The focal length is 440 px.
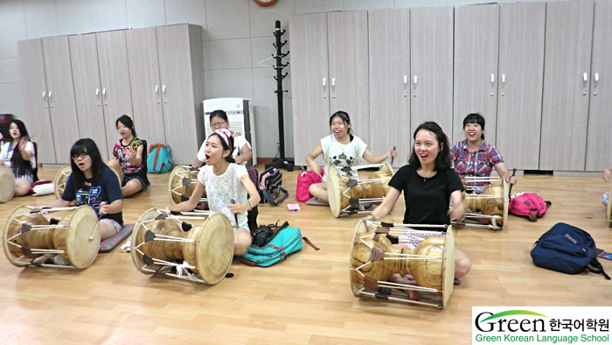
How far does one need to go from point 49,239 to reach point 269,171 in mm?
2630

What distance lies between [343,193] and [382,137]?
259 cm

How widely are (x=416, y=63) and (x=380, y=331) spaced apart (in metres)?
4.91

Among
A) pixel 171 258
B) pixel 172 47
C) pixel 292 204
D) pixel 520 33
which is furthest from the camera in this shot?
pixel 172 47

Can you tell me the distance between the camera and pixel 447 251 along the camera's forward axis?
2.40 m

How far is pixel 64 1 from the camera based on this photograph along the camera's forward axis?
8117mm

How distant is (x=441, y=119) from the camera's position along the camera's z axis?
256 inches

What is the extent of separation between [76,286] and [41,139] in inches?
245

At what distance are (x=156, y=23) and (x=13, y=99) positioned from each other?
3.54 metres

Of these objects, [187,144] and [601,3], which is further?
[187,144]

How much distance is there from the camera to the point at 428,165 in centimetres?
293

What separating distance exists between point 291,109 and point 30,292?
5.13 m

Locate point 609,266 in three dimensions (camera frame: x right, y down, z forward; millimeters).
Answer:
(2152, 666, 3104)

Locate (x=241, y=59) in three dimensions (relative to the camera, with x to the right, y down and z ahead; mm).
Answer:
(-1108, -1952, 7555)

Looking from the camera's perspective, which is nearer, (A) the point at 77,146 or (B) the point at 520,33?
(A) the point at 77,146

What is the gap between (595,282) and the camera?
9.40 feet

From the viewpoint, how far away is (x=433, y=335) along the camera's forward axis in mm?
2312

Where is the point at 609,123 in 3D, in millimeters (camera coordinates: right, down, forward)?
(4136, -661, 5965)

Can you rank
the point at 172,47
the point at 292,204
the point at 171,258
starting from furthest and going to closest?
the point at 172,47
the point at 292,204
the point at 171,258

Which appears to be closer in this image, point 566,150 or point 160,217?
point 160,217

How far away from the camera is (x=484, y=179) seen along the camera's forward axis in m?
4.14

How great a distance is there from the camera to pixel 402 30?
252 inches

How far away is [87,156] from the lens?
3.61 metres
